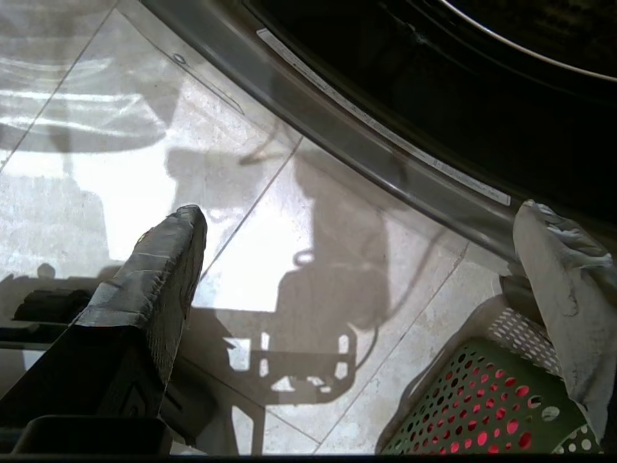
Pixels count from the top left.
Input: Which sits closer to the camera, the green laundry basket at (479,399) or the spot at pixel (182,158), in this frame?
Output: the green laundry basket at (479,399)
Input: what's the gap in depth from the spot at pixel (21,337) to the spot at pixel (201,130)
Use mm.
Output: 204 millimetres
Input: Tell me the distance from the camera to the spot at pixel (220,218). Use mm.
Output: 670 millimetres
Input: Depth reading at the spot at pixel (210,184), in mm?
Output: 665 millimetres
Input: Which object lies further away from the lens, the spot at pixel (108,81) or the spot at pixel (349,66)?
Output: the spot at pixel (108,81)
